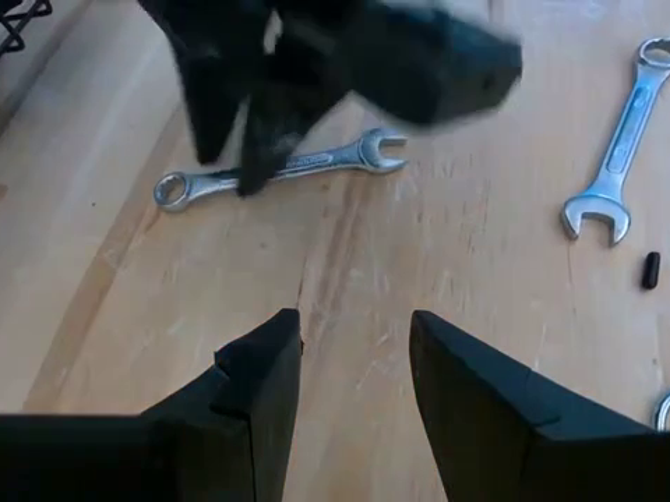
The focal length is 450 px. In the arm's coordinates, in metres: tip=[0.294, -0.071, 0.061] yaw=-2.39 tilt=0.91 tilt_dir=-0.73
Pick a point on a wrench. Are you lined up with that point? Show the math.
Wrench: at (596, 204)
Spot straight below the gripper: (351, 403)
Gap right in the image ~ 0.107 m
Gap up in the image ~ 0.075 m
Image right, in the arm's axes = (cos(yaw), sin(yaw)) = (cos(-2.39), sin(-2.39)) = (-0.731, -0.683)
Image up, in the arm's axes = (-sin(yaw), cos(yaw)) = (0.683, -0.731)
Move = gap right * image right + gap up * image up = 0.107 * (-0.731, -0.683) + 0.075 * (0.683, -0.731) = (-0.027, -0.128) m
Target = tip + move = (0.294, -0.071) + (-0.027, -0.128) = (0.267, -0.199) m
Length of the move = sqrt((-0.027)**2 + (-0.128)**2) = 0.131 m
Lined up (within 0.02 m)? 0.131 >= 0.02, so no
